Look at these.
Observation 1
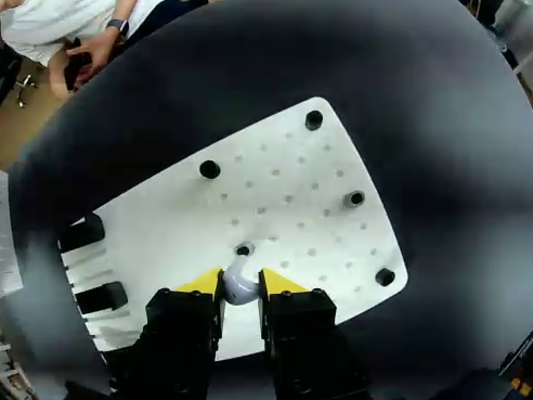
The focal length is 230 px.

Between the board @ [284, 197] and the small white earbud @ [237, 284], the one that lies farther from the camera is the board.
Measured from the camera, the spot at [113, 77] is 0.190 metres away.
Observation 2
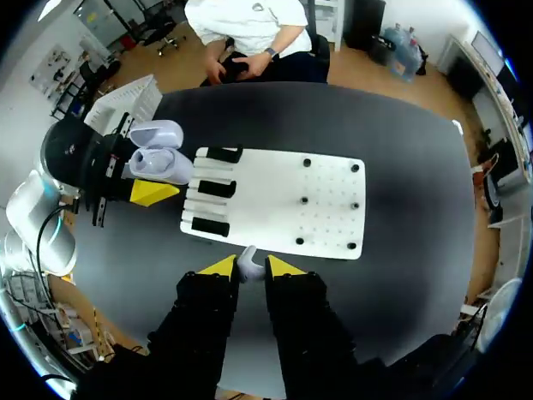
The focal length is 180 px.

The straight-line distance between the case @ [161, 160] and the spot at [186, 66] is 2.191 metres.
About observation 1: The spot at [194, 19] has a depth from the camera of 0.187 metres.
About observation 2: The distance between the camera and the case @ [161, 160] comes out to 0.111 metres.
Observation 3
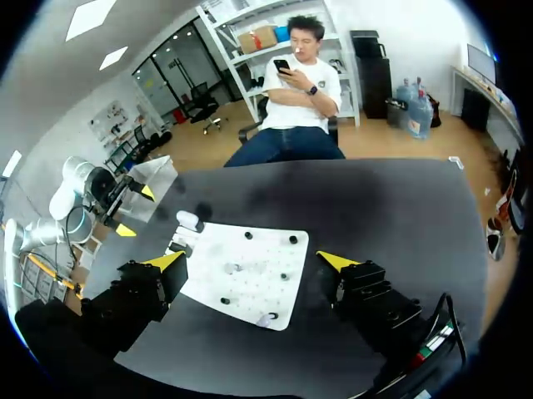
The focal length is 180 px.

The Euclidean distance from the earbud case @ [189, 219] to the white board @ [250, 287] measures 0.184 metres.
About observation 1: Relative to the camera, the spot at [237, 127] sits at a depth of 0.168 metres.
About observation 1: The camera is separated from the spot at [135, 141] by 0.177 metres.
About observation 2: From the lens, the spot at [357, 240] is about 0.248 metres away.
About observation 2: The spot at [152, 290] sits 0.277 metres from the camera.
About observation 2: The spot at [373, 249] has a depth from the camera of 0.246 metres.
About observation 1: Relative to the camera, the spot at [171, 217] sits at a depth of 0.160 metres.
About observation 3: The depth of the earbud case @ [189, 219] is 0.339 metres.
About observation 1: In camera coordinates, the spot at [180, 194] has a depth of 0.161 metres.
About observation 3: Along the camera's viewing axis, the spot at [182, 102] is 3.903 metres out.
